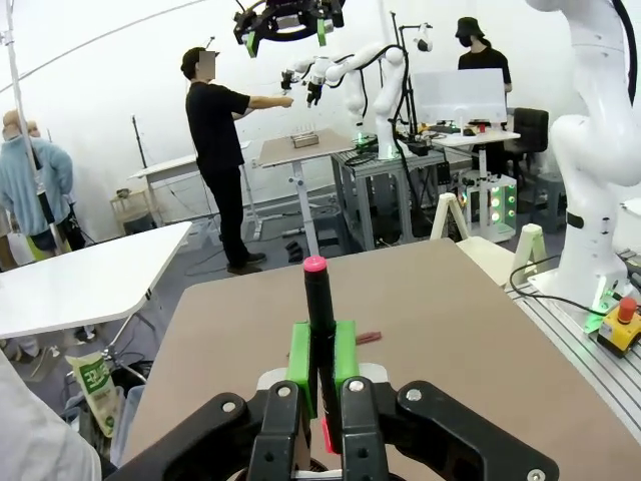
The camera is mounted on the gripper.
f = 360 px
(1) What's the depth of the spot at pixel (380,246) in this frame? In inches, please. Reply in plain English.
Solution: The spot at pixel (380,246) has a depth from the camera of 96.7 inches.
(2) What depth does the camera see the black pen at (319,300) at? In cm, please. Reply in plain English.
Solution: The distance between the lens and the black pen at (319,300) is 15.1 centimetres.
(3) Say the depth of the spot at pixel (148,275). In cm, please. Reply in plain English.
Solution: The spot at pixel (148,275) lies at roughly 86.5 centimetres from the camera.
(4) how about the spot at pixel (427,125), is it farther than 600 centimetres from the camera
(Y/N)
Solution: N
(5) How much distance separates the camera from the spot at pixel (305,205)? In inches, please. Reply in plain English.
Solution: Seen from the camera, the spot at pixel (305,205) lies at a depth of 90.8 inches.
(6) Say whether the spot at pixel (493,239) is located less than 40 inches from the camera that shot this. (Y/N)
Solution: N
